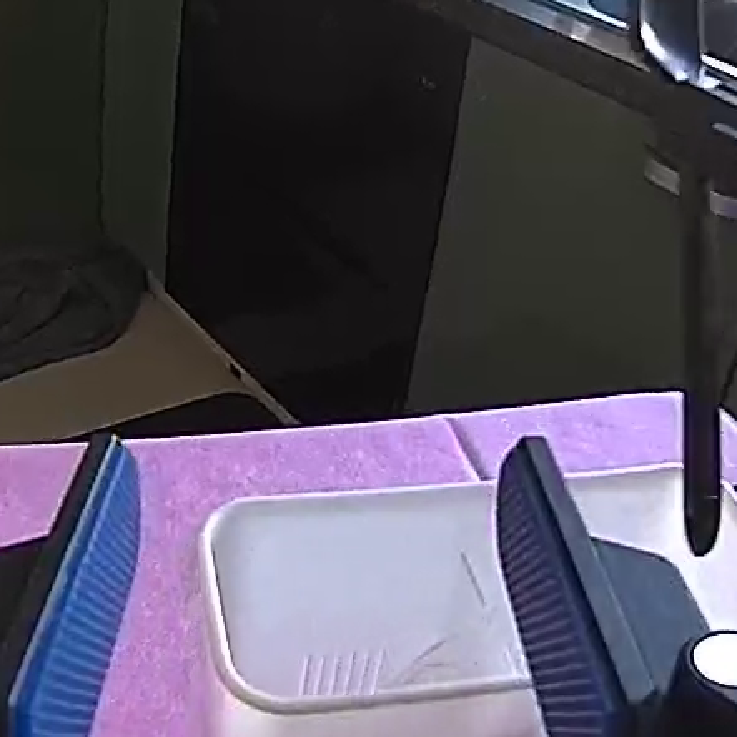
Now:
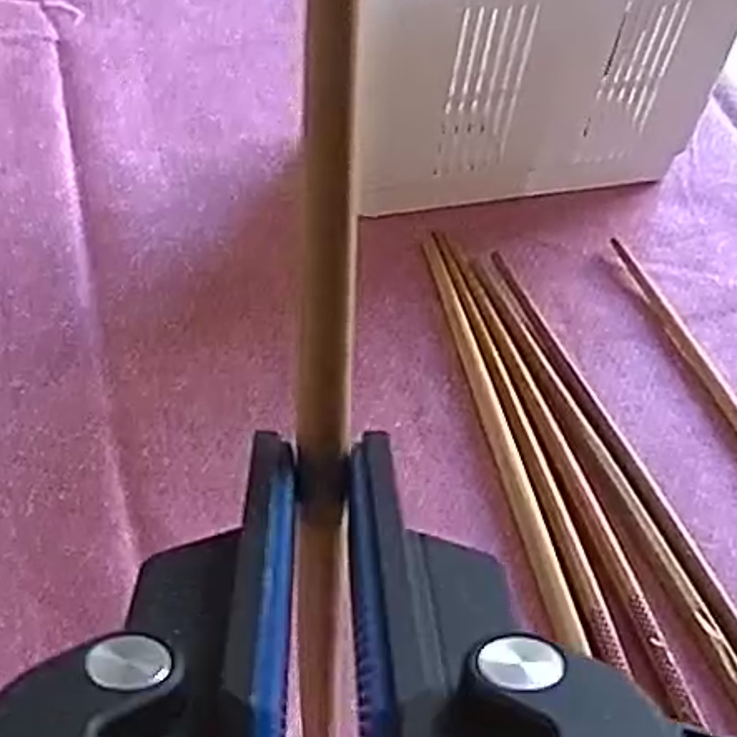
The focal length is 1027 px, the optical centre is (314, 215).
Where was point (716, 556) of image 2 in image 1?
out of view
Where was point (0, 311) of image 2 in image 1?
out of view
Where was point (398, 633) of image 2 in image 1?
on the gripper
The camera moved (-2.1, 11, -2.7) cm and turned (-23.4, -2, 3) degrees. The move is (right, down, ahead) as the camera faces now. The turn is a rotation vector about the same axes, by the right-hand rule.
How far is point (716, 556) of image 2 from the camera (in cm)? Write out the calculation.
Match in image 1: out of view, so can't triangulate
Depth by eye ~ 28.5 cm
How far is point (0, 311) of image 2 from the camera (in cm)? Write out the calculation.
Match in image 1: out of view, so can't triangulate
Depth by eye ~ 33.2 cm
